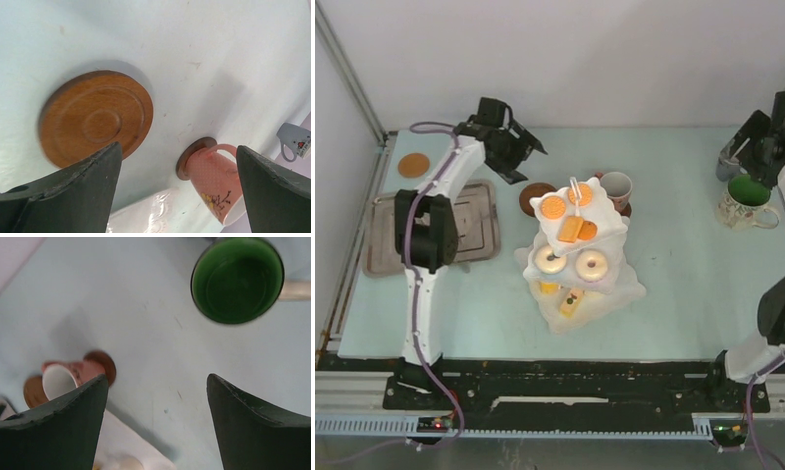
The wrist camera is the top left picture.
Query: Tell me the along-axis distance from the gripper's tips to the coaster located at (182, 166). Give it in inches. Number only.
Result: 3.5
Query: Q: lateral offset of the coaster located at (182, 166) from the end effector's fingertips. Give it in inches. Number only. Count left as positive.
Result: -0.2
